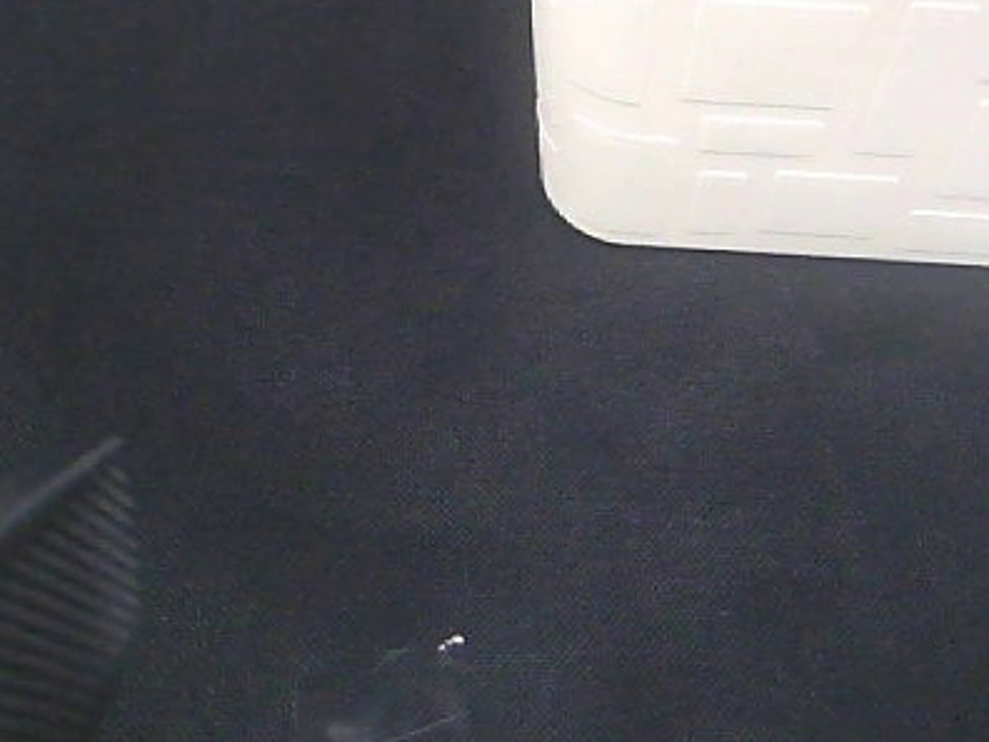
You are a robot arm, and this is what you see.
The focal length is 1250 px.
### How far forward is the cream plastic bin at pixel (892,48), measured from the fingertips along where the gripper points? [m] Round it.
Approx. 0.23 meters.

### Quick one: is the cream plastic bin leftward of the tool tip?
No.

